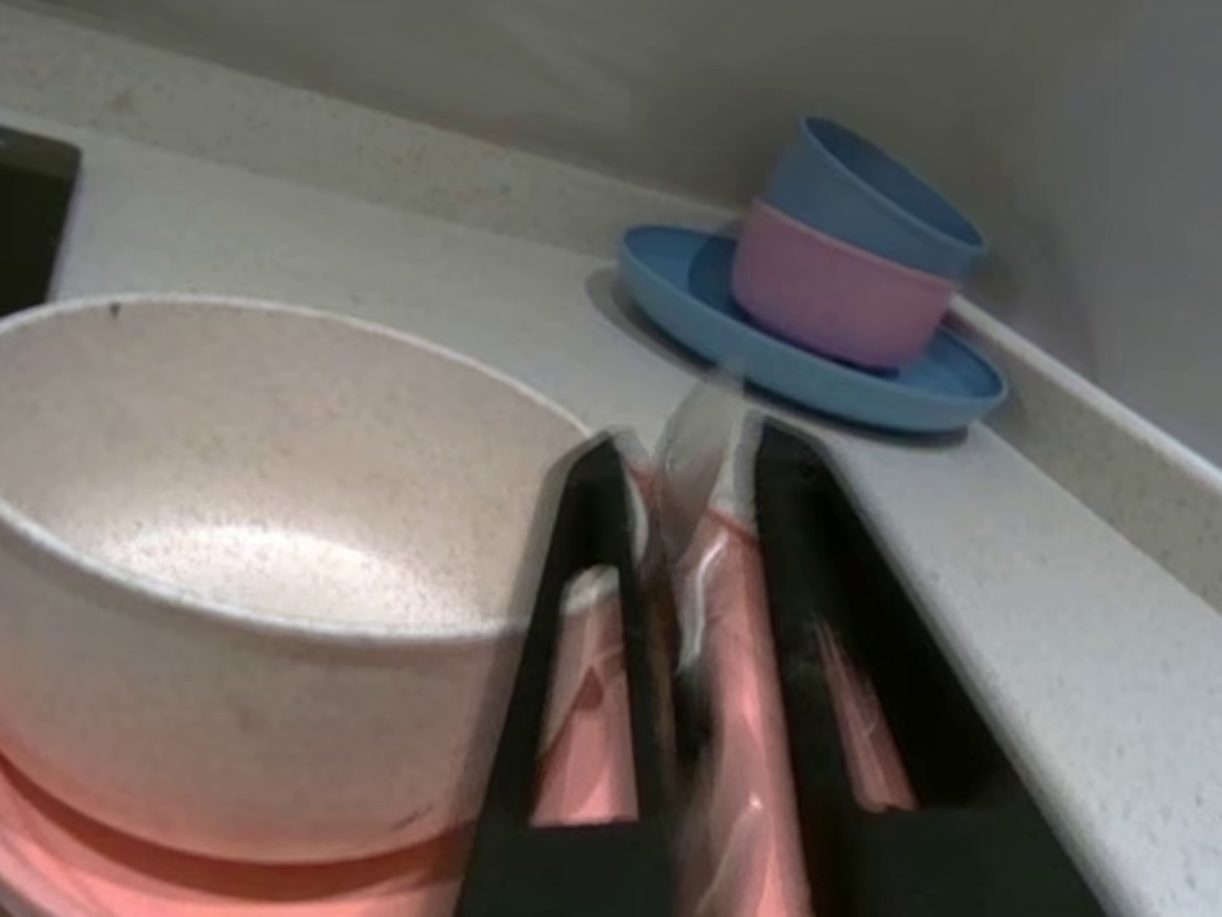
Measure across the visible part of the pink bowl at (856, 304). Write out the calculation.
Physical span: about 10.9 cm
Edges: (737, 255), (932, 336)
Span in the image = sqrt((932 - 737)^2 + (336 - 255)^2) = 211 px
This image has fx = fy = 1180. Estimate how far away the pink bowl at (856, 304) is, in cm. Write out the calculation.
Depth = focal length * physical span / span in the image = 1180 * 10.9 / 211 = 61.0 cm
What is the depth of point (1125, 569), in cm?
49.6
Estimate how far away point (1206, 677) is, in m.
0.412
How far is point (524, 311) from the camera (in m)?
0.525
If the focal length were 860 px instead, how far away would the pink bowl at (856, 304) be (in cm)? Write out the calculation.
Depth = focal length * physical span / span in the image = 860 * 10.9 / 211 = 44.4 cm
